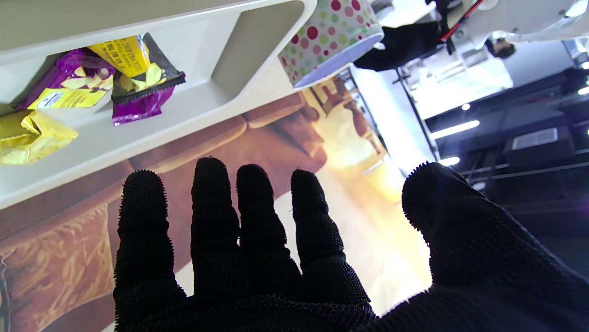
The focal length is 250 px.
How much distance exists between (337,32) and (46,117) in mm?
300

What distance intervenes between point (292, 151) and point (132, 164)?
54.8cm

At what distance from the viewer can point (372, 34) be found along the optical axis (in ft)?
1.02

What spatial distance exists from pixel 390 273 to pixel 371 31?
1.09m

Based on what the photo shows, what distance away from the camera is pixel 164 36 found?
20.9 cm

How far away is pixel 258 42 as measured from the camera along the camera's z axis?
24.9cm

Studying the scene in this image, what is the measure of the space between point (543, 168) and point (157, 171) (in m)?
3.77

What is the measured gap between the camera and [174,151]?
777 mm

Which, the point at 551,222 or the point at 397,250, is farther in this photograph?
the point at 551,222

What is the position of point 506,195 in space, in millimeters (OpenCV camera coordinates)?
(2520, 315, 2829)

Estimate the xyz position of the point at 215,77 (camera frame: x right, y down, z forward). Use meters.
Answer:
(-0.093, -0.119, 0.333)

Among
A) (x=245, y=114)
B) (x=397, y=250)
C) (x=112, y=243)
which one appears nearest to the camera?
(x=112, y=243)

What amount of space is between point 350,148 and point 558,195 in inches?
113.11

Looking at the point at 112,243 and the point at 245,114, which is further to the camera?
the point at 245,114

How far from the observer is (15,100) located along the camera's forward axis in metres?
0.18

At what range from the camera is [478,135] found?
10.542 feet

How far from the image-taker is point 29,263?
567 millimetres

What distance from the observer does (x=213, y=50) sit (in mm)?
275

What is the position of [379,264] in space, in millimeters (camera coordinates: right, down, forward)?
(409, 420, 1089)

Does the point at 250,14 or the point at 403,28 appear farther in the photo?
the point at 403,28

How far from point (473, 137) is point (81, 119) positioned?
401.5cm

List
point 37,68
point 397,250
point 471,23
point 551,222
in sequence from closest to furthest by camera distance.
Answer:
1. point 37,68
2. point 471,23
3. point 397,250
4. point 551,222

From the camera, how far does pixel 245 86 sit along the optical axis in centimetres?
31.9
